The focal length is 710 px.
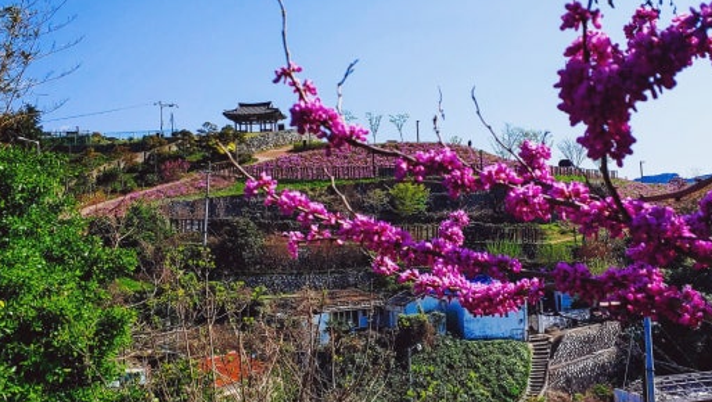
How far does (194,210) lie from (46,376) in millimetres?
26673

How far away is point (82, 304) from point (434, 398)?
32.9 ft

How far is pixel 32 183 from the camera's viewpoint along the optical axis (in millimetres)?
7857

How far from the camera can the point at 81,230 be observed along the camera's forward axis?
29.4 ft

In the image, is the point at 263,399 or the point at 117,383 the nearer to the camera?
the point at 263,399

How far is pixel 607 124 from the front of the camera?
1.64 metres

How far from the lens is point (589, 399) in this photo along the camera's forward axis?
19.1m

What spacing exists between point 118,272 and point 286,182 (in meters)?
28.6

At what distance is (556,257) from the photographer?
27.3m

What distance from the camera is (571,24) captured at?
1.83 m

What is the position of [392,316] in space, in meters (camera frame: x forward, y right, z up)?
(22.76, 1.19, -3.66)

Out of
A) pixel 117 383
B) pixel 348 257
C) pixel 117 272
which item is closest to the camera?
pixel 117 272

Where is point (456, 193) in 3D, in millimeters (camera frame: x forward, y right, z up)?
(2444, 348, 26)

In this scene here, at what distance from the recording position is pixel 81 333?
7.36 metres

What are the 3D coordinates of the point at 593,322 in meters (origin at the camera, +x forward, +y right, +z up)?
(24.10, 8.17, -4.17)

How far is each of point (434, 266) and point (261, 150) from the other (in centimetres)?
4389

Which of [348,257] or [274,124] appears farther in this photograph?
[274,124]

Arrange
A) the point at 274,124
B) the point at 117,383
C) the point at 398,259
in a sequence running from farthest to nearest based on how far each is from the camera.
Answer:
the point at 274,124, the point at 117,383, the point at 398,259

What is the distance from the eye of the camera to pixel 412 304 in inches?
915

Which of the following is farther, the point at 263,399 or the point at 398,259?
the point at 263,399

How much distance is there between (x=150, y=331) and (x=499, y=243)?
18.9 m

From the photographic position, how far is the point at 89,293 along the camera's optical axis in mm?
8464

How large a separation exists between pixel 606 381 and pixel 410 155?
839 inches
